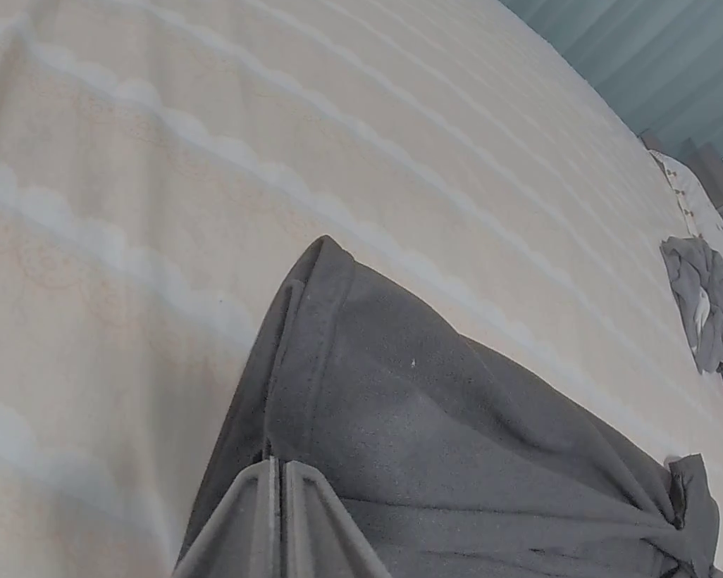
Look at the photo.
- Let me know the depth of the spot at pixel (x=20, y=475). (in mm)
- ~72 mm
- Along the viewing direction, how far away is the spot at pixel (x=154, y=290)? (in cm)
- ~11.8 cm
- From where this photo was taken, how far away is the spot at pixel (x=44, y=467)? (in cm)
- ~7.7 cm
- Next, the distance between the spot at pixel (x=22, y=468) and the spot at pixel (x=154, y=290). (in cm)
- ~7.7 cm
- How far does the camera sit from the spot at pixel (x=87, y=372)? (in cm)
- ~9.6 cm
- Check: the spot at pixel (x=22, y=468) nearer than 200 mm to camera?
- Yes
